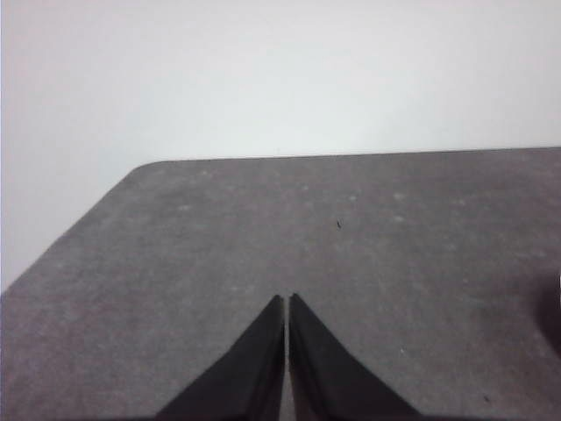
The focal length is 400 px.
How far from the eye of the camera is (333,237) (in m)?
0.47

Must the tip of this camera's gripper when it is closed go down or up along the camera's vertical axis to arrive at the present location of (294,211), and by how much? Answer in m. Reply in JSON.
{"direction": "up", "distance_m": 0.029}

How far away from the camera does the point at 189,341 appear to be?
325 mm

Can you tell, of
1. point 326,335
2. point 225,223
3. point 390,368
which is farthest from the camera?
point 225,223

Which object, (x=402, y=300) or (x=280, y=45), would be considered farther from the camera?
(x=280, y=45)

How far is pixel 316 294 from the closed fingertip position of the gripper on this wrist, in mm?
256

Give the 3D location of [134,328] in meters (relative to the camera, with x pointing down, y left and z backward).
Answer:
(0.100, 0.130, -0.342)

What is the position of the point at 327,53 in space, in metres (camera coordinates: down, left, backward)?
(-0.261, -0.067, -0.658)

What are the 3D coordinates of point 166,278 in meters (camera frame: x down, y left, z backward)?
(0.069, 0.122, -0.407)

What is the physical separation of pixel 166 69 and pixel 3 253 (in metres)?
0.51

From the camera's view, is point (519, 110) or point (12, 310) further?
point (519, 110)

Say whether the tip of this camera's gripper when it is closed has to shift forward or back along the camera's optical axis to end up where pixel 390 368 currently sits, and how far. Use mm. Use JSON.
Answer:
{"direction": "forward", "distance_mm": 168}

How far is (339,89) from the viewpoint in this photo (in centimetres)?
68.3

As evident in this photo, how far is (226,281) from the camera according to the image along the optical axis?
396mm

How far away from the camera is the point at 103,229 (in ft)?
1.68

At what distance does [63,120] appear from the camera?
2.297 ft

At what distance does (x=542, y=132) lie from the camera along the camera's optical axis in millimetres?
716

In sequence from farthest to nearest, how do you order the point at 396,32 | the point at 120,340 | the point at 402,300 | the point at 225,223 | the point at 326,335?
1. the point at 396,32
2. the point at 225,223
3. the point at 402,300
4. the point at 120,340
5. the point at 326,335

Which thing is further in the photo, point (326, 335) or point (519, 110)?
point (519, 110)

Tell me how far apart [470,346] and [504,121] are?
0.54 meters

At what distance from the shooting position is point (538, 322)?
0.33 m

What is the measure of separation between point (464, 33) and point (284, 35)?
0.29 m

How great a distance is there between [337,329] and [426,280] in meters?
0.11

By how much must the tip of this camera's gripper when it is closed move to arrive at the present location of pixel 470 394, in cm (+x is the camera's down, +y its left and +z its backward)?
(9.4, -12.2, -14.6)

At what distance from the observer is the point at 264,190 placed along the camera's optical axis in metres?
0.60

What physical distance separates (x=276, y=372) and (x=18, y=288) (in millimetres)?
403

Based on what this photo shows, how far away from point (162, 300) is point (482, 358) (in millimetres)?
274
